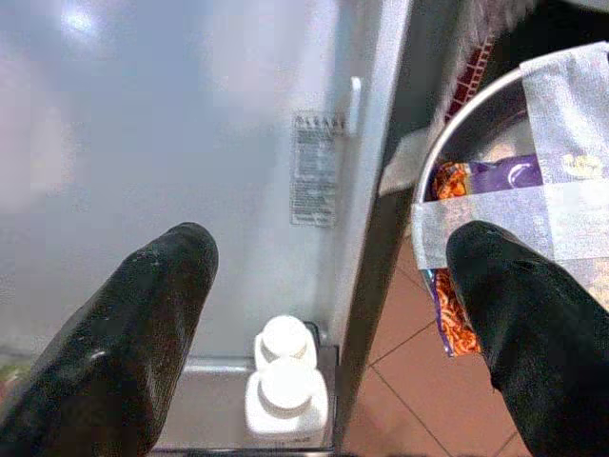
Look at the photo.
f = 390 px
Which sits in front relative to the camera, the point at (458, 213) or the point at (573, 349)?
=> the point at (573, 349)
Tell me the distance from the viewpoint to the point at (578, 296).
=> 2.6 in
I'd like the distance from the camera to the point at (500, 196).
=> 6.6 in
